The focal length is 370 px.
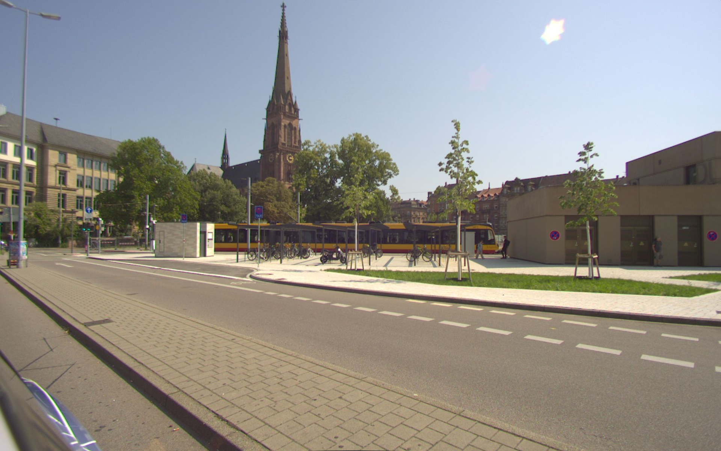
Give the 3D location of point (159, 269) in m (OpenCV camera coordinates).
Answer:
(-11.43, 2.55, 21.85)

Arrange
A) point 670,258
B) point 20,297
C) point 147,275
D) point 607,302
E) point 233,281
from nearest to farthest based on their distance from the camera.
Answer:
point 607,302
point 20,297
point 233,281
point 147,275
point 670,258

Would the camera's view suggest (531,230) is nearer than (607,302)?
No

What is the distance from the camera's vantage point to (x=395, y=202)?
70.3 meters

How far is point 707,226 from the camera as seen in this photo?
68.8 ft

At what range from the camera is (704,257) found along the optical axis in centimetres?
2107

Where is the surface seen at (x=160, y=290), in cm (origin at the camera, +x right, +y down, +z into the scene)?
(-582, 193, 1121)

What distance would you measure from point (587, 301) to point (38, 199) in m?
92.3

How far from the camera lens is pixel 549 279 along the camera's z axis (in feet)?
51.6

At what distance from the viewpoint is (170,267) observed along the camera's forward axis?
75.4 ft

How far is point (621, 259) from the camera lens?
21476 mm

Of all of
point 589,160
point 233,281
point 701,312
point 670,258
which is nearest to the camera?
point 701,312

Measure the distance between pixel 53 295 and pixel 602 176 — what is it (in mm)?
18988

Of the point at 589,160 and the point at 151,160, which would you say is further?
the point at 151,160

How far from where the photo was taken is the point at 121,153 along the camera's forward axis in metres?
72.5

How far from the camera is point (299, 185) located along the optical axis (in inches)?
2666

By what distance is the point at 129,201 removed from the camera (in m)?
71.8

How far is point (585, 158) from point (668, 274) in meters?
7.37

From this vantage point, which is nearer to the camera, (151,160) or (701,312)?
(701,312)

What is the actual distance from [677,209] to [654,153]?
729 centimetres

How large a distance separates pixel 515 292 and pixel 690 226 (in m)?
18.0

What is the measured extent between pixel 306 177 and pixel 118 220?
117 feet

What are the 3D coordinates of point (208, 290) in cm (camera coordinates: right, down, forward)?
(-443, 195, 1131)
